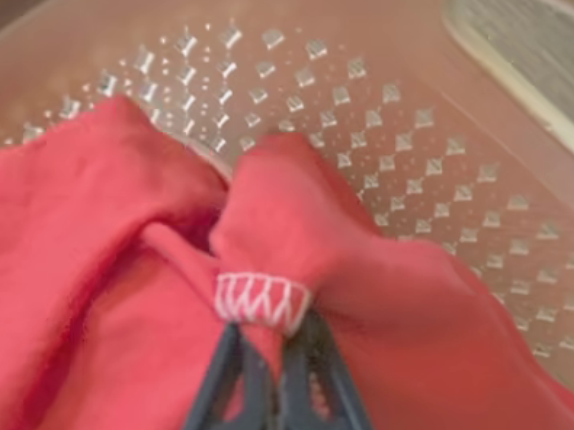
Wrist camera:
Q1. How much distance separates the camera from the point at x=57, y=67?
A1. Looking through the camera, the point at x=57, y=67 is about 174 millimeters away.

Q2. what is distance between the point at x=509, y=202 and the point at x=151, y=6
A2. The straight-line distance between the point at x=509, y=202 and the point at x=151, y=6 is 111 millimeters.

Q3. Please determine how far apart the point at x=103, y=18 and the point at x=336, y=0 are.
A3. Between the point at x=103, y=18 and the point at x=336, y=0, the distance is 59 millimeters.

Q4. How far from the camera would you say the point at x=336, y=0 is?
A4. The point at x=336, y=0 has a depth from the camera of 186 millimeters.

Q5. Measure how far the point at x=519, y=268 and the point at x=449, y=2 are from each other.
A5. The point at x=519, y=268 and the point at x=449, y=2 are 84 millimeters apart.

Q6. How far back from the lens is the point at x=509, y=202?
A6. The z-distance from the camera to the point at x=509, y=202 is 203 millimeters.

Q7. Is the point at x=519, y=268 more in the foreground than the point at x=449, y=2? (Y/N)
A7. N.

